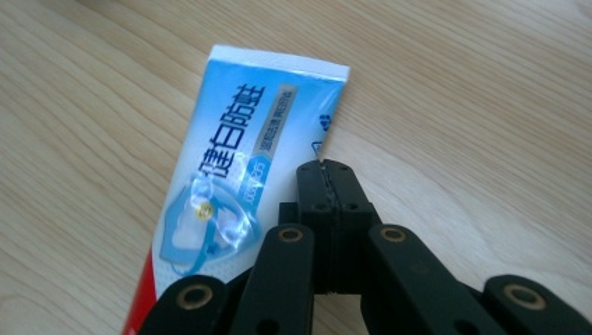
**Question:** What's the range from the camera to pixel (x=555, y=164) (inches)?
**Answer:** 4.3 in

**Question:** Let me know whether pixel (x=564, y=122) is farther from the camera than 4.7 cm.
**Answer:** yes

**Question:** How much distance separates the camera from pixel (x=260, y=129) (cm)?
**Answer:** 12.1 cm

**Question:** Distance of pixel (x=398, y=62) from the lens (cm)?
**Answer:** 12.7 cm

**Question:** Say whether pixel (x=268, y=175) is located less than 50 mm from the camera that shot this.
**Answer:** no

